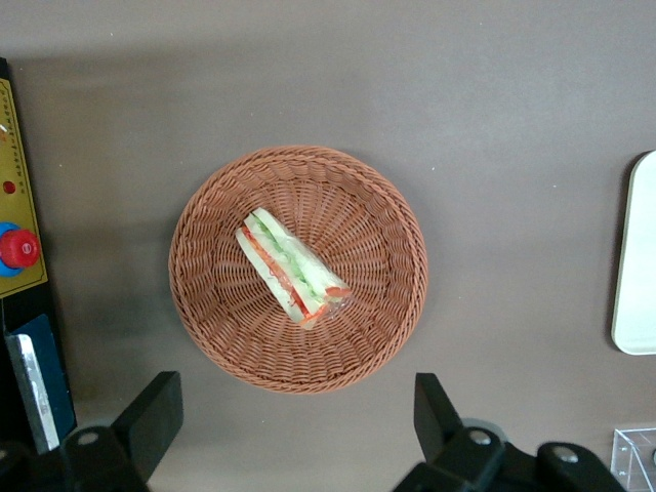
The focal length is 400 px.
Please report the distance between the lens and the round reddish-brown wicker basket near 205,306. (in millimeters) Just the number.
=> 479
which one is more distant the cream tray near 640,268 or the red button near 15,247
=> cream tray
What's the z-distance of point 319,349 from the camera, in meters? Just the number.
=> 0.509
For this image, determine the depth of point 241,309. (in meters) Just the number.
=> 0.502
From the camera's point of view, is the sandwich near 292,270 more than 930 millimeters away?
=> No.
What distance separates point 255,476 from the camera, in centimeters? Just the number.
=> 57.5
